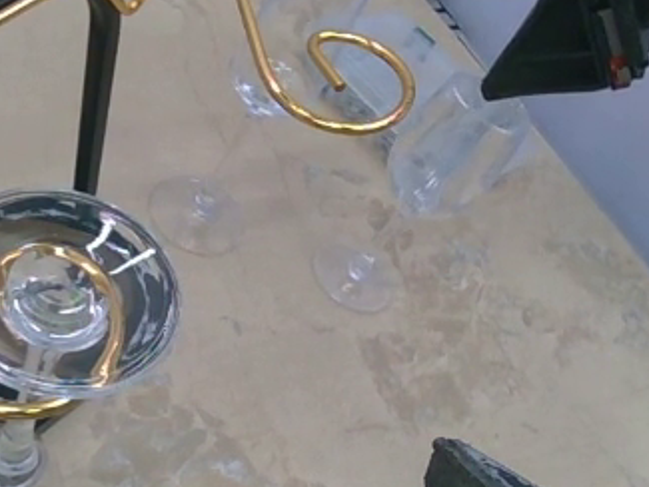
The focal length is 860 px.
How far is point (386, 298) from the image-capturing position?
2.219 ft

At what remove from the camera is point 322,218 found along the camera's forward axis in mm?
701

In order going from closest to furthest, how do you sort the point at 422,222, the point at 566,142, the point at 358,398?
the point at 358,398 < the point at 422,222 < the point at 566,142

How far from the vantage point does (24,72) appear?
0.647m

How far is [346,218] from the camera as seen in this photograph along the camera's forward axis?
2.347ft

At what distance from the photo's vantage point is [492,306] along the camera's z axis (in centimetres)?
73.2

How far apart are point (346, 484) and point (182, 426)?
0.114 meters

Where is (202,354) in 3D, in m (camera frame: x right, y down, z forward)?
(-0.081, 0.073, 0.558)

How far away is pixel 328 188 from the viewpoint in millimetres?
730

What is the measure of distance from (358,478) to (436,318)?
17.6 cm

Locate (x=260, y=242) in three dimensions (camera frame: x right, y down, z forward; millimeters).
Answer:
(-50, 0, 650)

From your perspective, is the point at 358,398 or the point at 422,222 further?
the point at 422,222

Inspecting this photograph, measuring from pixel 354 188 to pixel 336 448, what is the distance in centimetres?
25.8

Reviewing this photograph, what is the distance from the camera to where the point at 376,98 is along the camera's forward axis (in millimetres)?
801

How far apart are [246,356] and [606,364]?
340 mm

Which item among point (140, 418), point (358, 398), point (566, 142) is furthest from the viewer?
point (566, 142)

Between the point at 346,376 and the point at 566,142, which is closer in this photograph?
the point at 346,376

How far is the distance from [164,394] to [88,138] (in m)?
0.183

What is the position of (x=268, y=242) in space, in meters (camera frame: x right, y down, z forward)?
(-0.044, 0.000, 0.654)

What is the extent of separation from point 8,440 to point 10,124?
37.3 cm

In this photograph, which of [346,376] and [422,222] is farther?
[422,222]

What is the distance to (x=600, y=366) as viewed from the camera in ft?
2.450

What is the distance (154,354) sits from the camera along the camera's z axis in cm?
22.6
